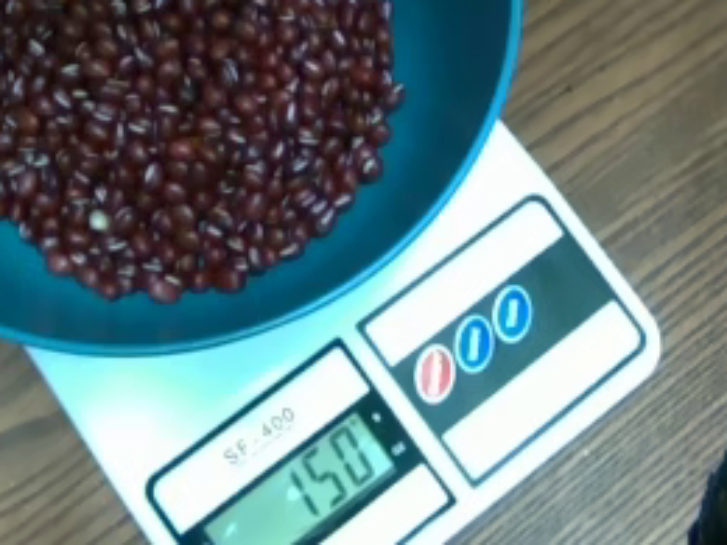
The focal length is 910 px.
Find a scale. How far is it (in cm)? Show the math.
Pixel: (303, 448)
Opposite edges: (137, 523), (581, 227)
Size in pixels = √((581 - 137)² + (523 - 227)²) = 534 px
Actual size ≈ 15.3 cm
Distance from the camera = focal length × actual size / size in pixels = 910 × 15.3 / 534 = 26.1 cm
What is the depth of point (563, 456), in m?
0.27
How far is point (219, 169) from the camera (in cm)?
23.8
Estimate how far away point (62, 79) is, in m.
0.24
